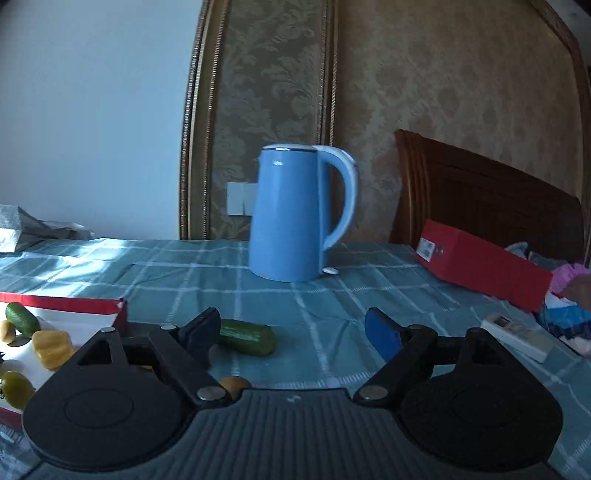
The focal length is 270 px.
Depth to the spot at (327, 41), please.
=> About 65.7 cm.
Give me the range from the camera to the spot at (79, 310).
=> About 26.2 cm.
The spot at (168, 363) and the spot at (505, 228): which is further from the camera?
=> The spot at (505, 228).
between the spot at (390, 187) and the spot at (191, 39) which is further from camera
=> The spot at (390, 187).
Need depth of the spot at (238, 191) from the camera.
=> About 72.7 cm.
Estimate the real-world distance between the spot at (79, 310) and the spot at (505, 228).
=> About 132.6 cm.
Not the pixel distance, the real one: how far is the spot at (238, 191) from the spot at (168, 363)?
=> About 69.5 cm.
